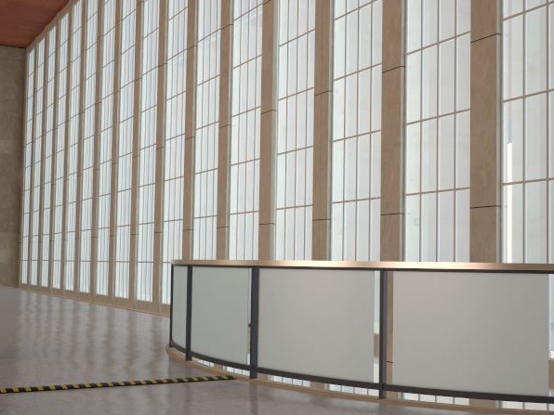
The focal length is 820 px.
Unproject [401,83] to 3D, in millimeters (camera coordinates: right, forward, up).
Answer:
(2940, 19418, 2945)

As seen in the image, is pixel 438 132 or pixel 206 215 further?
pixel 206 215

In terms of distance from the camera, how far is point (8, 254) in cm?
6048

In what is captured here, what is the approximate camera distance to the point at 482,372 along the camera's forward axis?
386 inches

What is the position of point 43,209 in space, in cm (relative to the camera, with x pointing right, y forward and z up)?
(-1528, 5443, -13)

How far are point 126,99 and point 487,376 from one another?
31.9 meters

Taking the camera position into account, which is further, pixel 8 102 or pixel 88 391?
pixel 8 102

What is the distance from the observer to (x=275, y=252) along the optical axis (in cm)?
2498

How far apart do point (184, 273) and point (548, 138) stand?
285 inches

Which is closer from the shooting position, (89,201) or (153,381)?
(153,381)

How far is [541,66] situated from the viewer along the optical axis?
15619mm

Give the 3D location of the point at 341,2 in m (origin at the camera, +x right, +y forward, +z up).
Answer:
(1.75, 22.30, 5.56)

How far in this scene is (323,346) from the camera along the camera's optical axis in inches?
435

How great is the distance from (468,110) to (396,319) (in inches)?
325

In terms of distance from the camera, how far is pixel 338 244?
71.6 ft

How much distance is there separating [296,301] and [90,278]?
33.2m

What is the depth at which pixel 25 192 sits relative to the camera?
60.2 meters

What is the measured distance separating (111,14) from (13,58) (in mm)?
21820

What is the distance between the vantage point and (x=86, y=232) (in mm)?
44670

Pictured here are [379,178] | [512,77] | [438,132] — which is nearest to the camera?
[512,77]

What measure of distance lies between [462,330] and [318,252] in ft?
41.3

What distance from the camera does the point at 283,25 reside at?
25298 millimetres

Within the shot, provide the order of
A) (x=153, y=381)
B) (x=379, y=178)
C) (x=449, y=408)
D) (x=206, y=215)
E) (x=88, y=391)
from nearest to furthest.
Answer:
(x=449, y=408) < (x=88, y=391) < (x=153, y=381) < (x=379, y=178) < (x=206, y=215)
